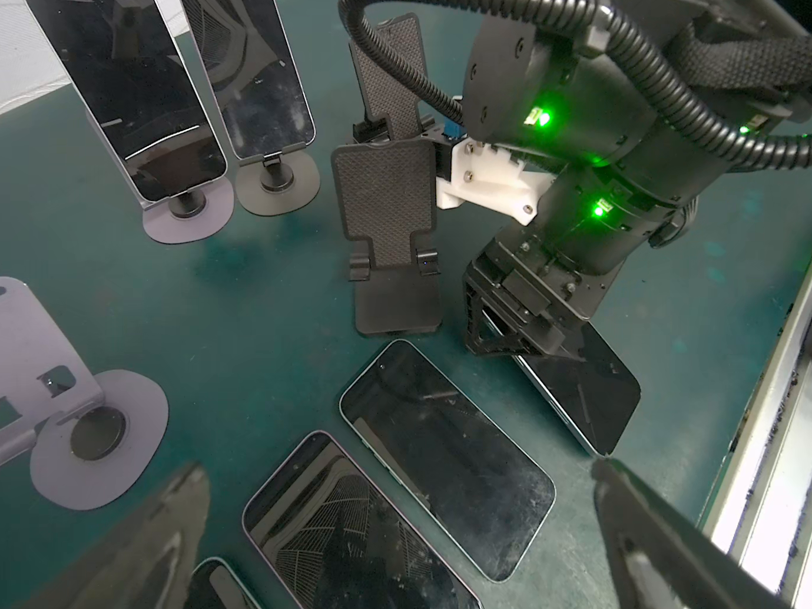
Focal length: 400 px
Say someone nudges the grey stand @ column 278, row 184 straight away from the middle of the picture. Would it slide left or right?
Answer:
Left.
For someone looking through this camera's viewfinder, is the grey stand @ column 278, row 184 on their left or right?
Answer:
Left.
